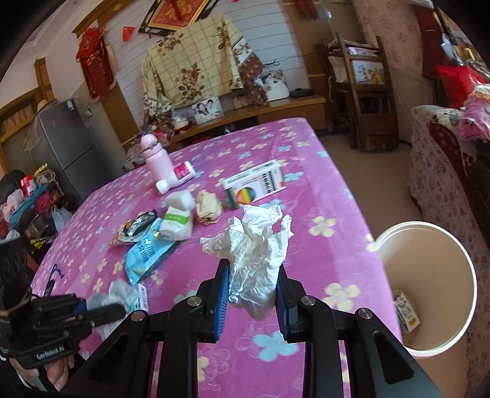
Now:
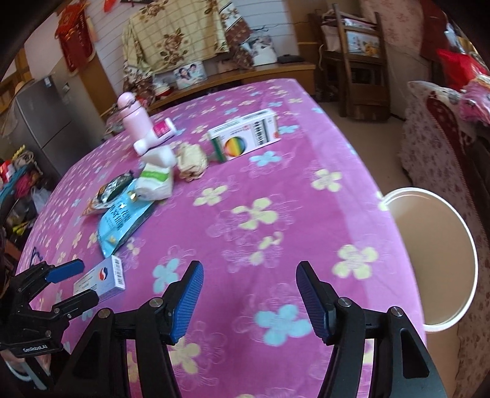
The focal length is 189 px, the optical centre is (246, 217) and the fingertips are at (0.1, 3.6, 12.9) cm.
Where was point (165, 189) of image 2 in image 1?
[186, 232]
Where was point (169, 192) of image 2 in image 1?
[189, 234]
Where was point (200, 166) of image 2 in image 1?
[215, 213]
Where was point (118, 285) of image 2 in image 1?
[143, 308]
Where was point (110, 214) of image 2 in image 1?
[136, 248]
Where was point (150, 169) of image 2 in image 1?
[173, 212]
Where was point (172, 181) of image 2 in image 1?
[191, 224]
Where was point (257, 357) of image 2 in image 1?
[253, 370]
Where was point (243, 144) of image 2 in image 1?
[253, 193]
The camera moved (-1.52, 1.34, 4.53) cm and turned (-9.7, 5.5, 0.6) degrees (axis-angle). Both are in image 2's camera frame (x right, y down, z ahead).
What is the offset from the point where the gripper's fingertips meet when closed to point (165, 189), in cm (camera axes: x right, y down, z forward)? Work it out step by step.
Match in image 1: (186, 232)
Lens distortion: too large to triangulate
Depth by eye ≈ 23.8 cm
Right of the camera ≈ -11.0 cm
Down from the camera ≈ -3.8 cm
Offset = (right, down, depth) - fingertips = (-11.0, -3.8, 23.8) - (0.1, 3.6, 12.9) = (-11.1, -7.4, 10.9) cm
Between the fingers? no
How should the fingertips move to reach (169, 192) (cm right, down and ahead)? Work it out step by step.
Match in image 1: (189, 234)
Lens distortion: too large to triangulate
Depth by eye ≈ 24.4 cm
Right of the camera ≈ -10.7 cm
Down from the camera ≈ -3.5 cm
Offset = (right, down, depth) - fingertips = (-10.7, -3.5, 24.4) - (0.1, 3.6, 12.9) = (-10.8, -7.1, 11.5) cm
Between the fingers? no
